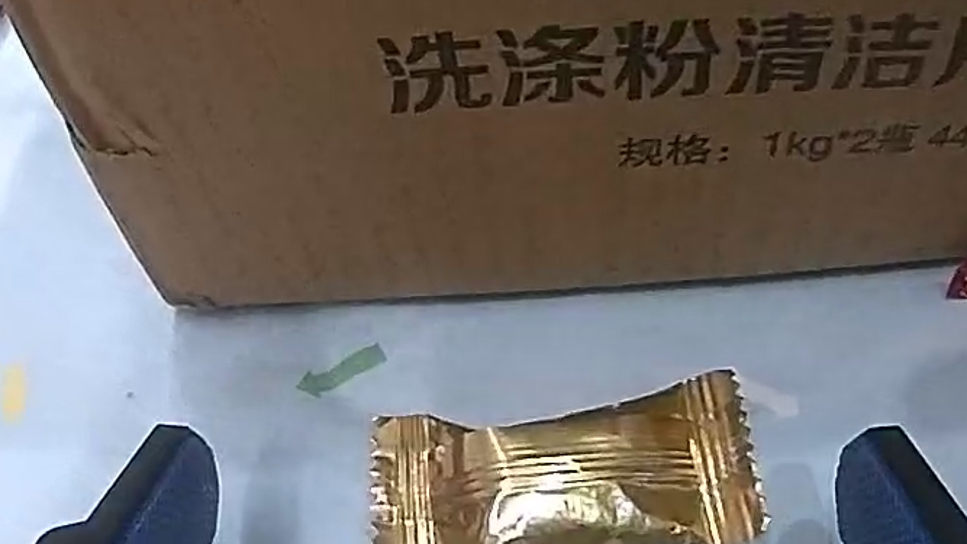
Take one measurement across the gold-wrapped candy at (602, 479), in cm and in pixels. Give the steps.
Physical size ~ 5.8 cm
Edges: (373, 512), (753, 458)
Size in the image = sqrt((753 - 373)**2 + (512 - 458)**2) = 384 px
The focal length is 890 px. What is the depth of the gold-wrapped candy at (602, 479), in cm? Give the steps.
Distance from the camera = focal length * physical size / size in the image = 890 * 5.8 / 384 = 13.4 cm
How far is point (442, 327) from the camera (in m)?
0.15
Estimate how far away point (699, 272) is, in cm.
14.9
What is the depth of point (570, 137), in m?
0.12
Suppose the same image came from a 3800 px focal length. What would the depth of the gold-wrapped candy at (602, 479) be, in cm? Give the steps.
Distance from the camera = focal length * physical size / size in the image = 3800 * 5.8 / 384 = 57.4 cm
